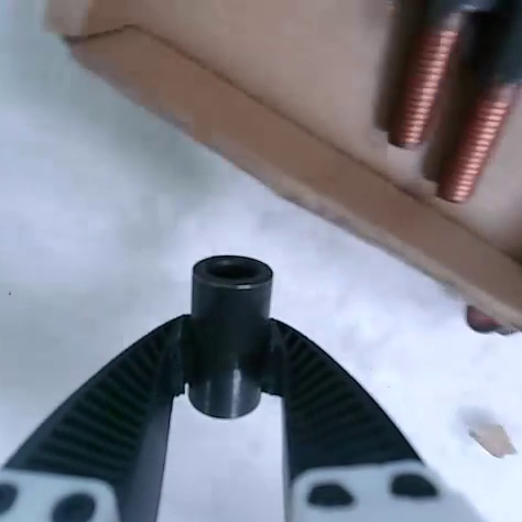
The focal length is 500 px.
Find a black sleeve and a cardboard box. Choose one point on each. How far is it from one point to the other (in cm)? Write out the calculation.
Black sleeve: at (231, 295), depth ≈ 11.4 cm
Cardboard box: at (318, 187), depth ≈ 10.8 cm
Offset across the image ≈ 3.1 cm
Depth offset = 11.4 - 10.8 = 0.6 cm
Total distance = √(offset across the image² + depth offset²) = √(3.1² + 0.6²) = 3.2 cm
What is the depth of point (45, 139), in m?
0.144
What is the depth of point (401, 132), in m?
0.129
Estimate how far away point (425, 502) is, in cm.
7.3
